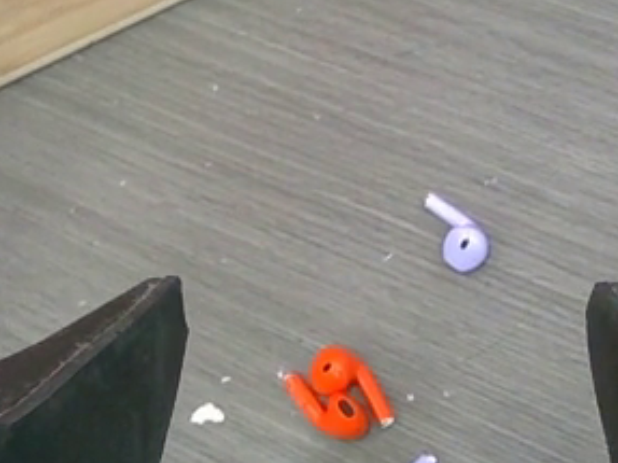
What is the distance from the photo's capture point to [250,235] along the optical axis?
1.028 ft

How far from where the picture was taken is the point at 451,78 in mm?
331

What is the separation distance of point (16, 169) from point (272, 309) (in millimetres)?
119

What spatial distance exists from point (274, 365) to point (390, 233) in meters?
0.062

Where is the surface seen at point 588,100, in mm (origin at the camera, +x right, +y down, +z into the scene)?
(109, -51, 319)

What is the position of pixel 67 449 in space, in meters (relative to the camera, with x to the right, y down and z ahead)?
(-0.028, 0.026, 0.104)

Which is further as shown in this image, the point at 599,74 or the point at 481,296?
the point at 599,74

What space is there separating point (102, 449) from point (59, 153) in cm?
24.2

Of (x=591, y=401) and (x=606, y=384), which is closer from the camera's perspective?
(x=606, y=384)

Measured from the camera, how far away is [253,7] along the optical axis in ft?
1.176

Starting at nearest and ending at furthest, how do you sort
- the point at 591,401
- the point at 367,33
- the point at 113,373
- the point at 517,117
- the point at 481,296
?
the point at 113,373 → the point at 591,401 → the point at 481,296 → the point at 517,117 → the point at 367,33

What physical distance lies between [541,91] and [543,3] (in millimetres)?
44

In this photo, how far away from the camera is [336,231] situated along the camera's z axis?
1.016 feet

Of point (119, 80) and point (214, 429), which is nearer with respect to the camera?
point (214, 429)

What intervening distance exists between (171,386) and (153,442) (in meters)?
0.013

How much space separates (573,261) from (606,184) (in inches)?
1.34

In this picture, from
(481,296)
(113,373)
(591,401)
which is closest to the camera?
(113,373)

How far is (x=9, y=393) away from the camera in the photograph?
0.098 meters

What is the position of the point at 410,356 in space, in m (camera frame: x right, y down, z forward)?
(0.035, 0.042, 0.286)

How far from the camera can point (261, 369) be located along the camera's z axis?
0.291m

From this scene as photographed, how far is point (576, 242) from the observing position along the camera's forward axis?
0.967 feet

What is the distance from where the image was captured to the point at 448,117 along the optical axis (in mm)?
324

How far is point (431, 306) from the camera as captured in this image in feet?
0.959
